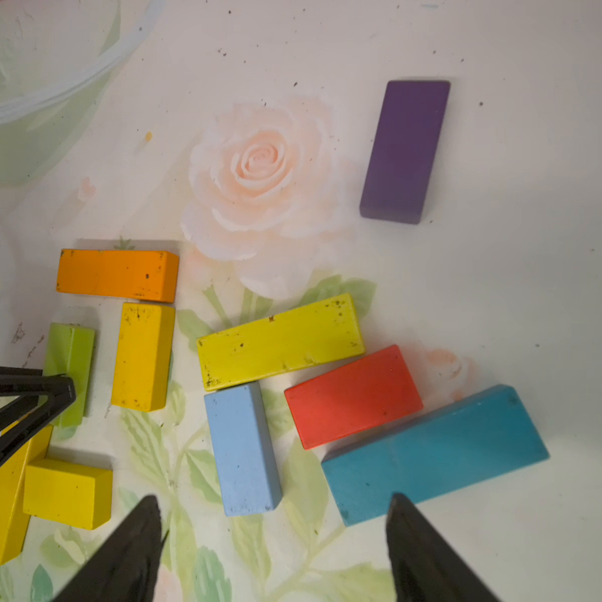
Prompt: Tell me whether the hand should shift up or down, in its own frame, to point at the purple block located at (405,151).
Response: In gripper coordinates, the vertical direction toward the purple block located at (405,151) is up.

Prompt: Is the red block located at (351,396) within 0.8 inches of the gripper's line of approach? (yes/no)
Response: No

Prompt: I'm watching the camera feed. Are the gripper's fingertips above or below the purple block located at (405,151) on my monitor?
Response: The gripper's fingertips appear below the purple block located at (405,151) in the photo.

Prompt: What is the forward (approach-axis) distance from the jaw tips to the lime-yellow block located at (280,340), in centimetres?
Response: Depth-wise, along the approach, the lime-yellow block located at (280,340) lies in front of the fingers by 9 centimetres.

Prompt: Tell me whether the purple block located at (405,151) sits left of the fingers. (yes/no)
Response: No

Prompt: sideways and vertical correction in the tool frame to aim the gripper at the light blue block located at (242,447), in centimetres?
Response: To center the light blue block located at (242,447) on the tool axis, the gripper moves 2 centimetres to the left and 5 centimetres down.

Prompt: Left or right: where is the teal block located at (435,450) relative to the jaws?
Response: The teal block located at (435,450) is positioned to the gripper's right.

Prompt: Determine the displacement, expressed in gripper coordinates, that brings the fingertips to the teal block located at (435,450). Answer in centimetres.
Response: The fingertips will meet the teal block located at (435,450) after a gripper-frame move of 7 centimetres to the right, 3 centimetres down and 5 centimetres forward.

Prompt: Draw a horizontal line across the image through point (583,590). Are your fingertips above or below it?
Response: The fingertips appear above point (583,590) in the image.

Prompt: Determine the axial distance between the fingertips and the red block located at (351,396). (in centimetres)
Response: The forward offset of the red block located at (351,396) from the gripper's fingertips along the approach axis is 6 centimetres.

